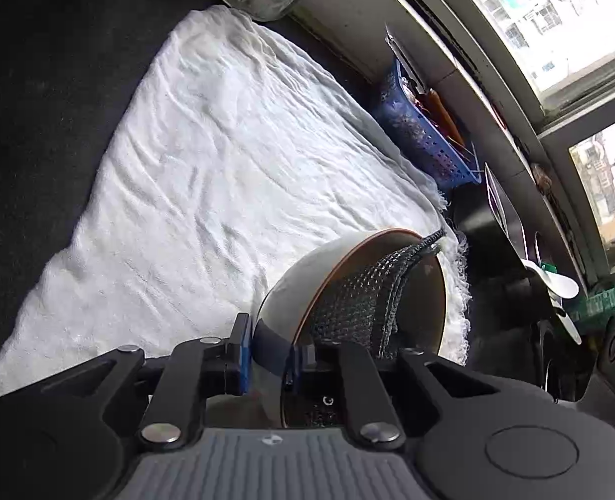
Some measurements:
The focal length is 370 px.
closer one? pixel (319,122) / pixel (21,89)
Pixel (21,89).
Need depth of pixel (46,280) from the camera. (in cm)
Roughly 12.7cm.
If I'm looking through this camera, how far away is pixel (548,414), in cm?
Roughly 5.8cm.
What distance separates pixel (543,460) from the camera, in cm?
Roughly 4.8cm.
